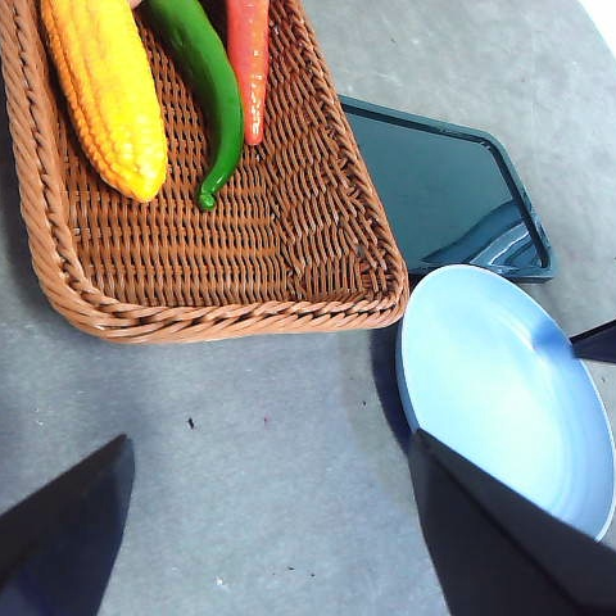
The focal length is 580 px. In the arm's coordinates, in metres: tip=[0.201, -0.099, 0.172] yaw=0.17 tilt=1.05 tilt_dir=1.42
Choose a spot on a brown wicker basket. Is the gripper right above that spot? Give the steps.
Brown wicker basket: pixel (227, 275)
Going straight down, the gripper lands at: (92, 577)
Gap right in the picture ≈ 0.043 m
Gap up in the picture ≈ 0.157 m
Picture right, in the arm's axes = (cos(yaw), sin(yaw)) = (cos(0.17), sin(0.17)) = (0.986, 0.169)
Picture up, in the arm's axes = (-sin(yaw), cos(yaw)) = (-0.169, 0.986)
Move = gap right × picture right + gap up × picture up = 0.043 × (0.986, 0.169) + 0.157 × (-0.169, 0.986) = (0.016, 0.162) m
Target = tip + move = (0.201, -0.099) + (0.016, 0.162) = (0.217, 0.063) m
Distance to move = √(0.016² + 0.162²) = 0.163 m
Lined up (within 0.02 m)? 0.163 ≥ 0.02, so no
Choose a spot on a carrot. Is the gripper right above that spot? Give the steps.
Carrot: pixel (249, 58)
Going straight down, the gripper lands at: (92, 577)
Gap right in the picture ≈ 0.032 m
Gap up in the picture ≈ 0.295 m
Picture right, in the arm's axes = (cos(yaw), sin(yaw)) = (cos(0.17), sin(0.17)) = (0.986, 0.169)
Picture up, in the arm's axes = (-sin(yaw), cos(yaw)) = (-0.169, 0.986)
Move = gap right × picture right + gap up × picture up = 0.032 × (0.986, 0.169) + 0.295 × (-0.169, 0.986) = (-0.018, 0.296) m
Target = tip + move = (0.201, -0.099) + (-0.018, 0.296) = (0.183, 0.197) m
Distance to move = √((-0.018)² + 0.296²) = 0.297 m
Lined up (within 0.02 m)? 0.297 ≥ 0.02, so no
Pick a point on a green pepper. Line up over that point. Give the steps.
Green pepper: pixel (203, 90)
Going straight down, the gripper lands at: (92, 577)
Gap right in the picture ≈ 0.010 m
Gap up in the picture ≈ 0.273 m
Picture right, in the arm's axes = (cos(yaw), sin(yaw)) = (cos(0.17), sin(0.17)) = (0.986, 0.169)
Picture up, in the arm's axes = (-sin(yaw), cos(yaw)) = (-0.169, 0.986)
Move = gap right × picture right + gap up × picture up = 0.010 × (0.986, 0.169) + 0.273 × (-0.169, 0.986) = (-0.036, 0.271) m
Target = tip + move = (0.201, -0.099) + (-0.036, 0.271) = (0.165, 0.172) m
Distance to move = √((-0.036)² + 0.271²) = 0.273 m
Lined up before the move (within 0.02 m)? 0.273 ≥ 0.02, so no
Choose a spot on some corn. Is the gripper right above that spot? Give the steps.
Corn: pixel (112, 90)
Going straight down, the gripper lands at: (92, 577)
Gap right in the picture ≈ -0.043 m (measured in the arm's xy plane; from this camera angle, the point appears right of the landing spot)
Gap up in the picture ≈ 0.203 m
Picture right, in the arm's axes = (cos(yaw), sin(yaw)) = (cos(0.17), sin(0.17)) = (0.986, 0.169)
Picture up, in the arm's axes = (-sin(yaw), cos(yaw)) = (-0.169, 0.986)
Move = gap right × picture right + gap up × picture up = -0.043 × (0.986, 0.169) + 0.203 × (-0.169, 0.986) = (-0.077, 0.193) m
Target = tip + move = (0.201, -0.099) + (-0.077, 0.193) = (0.124, 0.094) m
Distance to move = √((-0.077)² + 0.193²) = 0.208 m
Lined up (within 0.02 m)? 0.208 ≥ 0.02, so no
